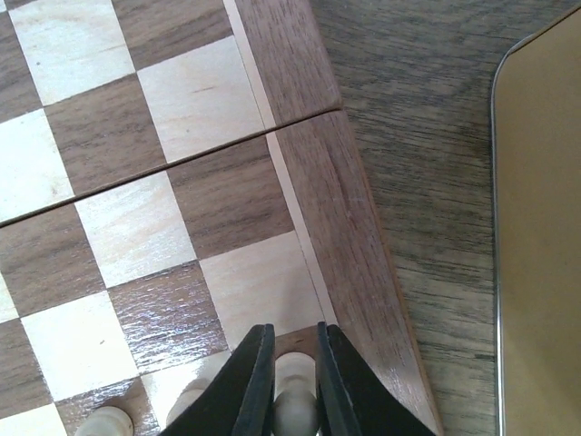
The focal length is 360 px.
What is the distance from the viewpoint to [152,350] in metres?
0.110

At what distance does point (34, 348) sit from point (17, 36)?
9.6 centimetres

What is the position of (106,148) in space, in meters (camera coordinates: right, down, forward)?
(-0.054, -0.021, 0.105)

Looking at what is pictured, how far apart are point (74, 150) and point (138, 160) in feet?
0.066

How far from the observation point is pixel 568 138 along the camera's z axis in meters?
0.087

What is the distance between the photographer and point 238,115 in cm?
10.2

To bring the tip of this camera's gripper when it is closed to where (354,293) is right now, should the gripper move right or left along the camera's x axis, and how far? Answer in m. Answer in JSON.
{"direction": "right", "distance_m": 0.018}

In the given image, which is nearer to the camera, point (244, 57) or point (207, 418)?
point (207, 418)

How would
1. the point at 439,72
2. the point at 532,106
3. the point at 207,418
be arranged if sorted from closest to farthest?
1. the point at 207,418
2. the point at 532,106
3. the point at 439,72

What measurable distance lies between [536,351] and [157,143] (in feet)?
0.423

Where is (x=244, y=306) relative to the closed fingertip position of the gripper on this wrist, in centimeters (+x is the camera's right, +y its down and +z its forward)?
(-1.5, -0.8, 1.2)

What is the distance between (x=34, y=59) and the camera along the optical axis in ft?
0.344

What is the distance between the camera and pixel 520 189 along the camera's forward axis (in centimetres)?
10.8

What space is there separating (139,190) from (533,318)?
12.5cm

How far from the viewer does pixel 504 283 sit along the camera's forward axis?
0.122 metres

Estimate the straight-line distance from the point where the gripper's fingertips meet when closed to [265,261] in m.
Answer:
0.025

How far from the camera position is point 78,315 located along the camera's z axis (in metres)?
0.110

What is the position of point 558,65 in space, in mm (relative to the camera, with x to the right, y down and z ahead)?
(68, -38, 89)

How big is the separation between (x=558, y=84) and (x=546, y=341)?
0.070 meters

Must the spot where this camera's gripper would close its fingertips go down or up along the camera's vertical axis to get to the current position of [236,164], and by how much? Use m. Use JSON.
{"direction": "up", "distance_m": 0.050}

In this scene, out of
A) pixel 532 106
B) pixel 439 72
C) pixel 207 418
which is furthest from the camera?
pixel 439 72

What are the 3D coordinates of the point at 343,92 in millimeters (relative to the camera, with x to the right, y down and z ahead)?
(19, -44, 125)

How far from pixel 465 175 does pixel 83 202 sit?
0.127 meters

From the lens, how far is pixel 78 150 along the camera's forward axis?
0.347 ft

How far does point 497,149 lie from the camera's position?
0.398ft

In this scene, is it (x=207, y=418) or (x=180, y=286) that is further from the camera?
(x=180, y=286)
